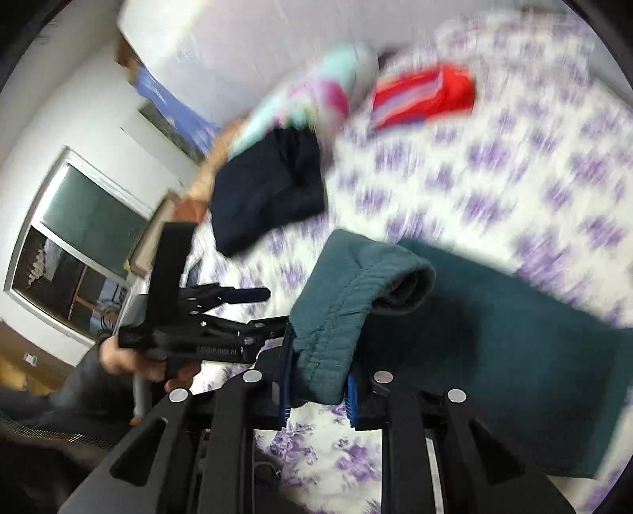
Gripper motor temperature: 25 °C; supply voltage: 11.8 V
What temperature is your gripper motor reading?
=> 25 °C
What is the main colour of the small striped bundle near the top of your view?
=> Red
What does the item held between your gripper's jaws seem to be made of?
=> It seems to be made of soft fabric.
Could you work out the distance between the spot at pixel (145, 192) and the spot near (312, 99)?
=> 63.5 in
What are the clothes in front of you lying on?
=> They are lying on a bed with a flowery cover.
